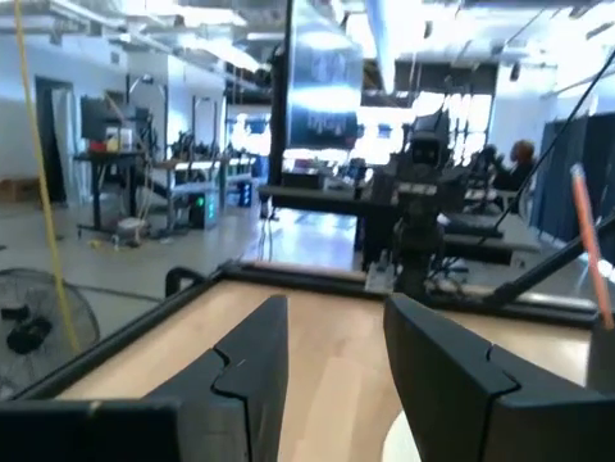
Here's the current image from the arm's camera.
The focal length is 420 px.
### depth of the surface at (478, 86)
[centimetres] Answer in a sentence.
Looking through the camera, the surface at (478, 86) is about 530.2 centimetres away.

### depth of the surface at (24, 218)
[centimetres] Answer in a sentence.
Looking through the camera, the surface at (24, 218) is about 512.8 centimetres away.

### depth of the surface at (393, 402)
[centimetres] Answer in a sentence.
Looking through the camera, the surface at (393, 402) is about 46.0 centimetres away.

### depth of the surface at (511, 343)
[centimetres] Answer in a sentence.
Looking through the camera, the surface at (511, 343) is about 63.1 centimetres away.

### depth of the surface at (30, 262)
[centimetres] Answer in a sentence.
Looking through the camera, the surface at (30, 262) is about 368.7 centimetres away.

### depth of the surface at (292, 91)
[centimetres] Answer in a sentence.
Looking through the camera, the surface at (292, 91) is about 117.7 centimetres away.

